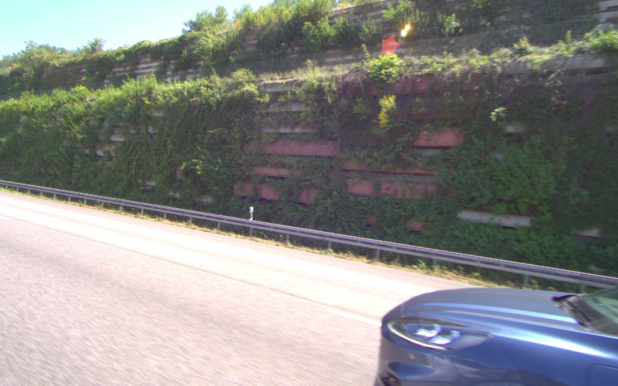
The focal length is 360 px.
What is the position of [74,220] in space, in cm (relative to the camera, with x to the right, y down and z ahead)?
(-929, 106, 1381)

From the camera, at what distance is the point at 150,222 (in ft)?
57.9

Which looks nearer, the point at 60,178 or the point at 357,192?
the point at 357,192

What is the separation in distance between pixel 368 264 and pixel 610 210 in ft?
27.3

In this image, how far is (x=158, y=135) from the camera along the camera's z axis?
2515 cm

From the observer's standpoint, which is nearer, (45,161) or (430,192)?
(430,192)

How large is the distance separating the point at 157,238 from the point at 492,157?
1303 centimetres

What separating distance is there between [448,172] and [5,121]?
148ft

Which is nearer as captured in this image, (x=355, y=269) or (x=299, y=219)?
(x=355, y=269)

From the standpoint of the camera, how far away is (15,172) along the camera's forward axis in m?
34.5

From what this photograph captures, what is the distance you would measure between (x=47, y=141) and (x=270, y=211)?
2683 cm

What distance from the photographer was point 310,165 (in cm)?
1846

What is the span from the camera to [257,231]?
1787 centimetres

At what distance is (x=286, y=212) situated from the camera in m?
17.9

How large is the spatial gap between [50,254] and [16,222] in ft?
19.4

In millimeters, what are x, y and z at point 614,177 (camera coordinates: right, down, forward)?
(10463, -499, 12627)

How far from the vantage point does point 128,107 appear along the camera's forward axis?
2729 cm

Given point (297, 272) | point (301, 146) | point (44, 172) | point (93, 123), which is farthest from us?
point (44, 172)

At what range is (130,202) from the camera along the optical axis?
20049mm

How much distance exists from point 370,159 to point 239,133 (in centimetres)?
831

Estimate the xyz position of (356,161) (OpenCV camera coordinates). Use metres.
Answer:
(2.25, -1.44, 17.35)

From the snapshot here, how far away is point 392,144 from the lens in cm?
1690

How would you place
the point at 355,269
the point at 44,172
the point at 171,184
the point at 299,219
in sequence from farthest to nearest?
the point at 44,172 → the point at 171,184 → the point at 299,219 → the point at 355,269
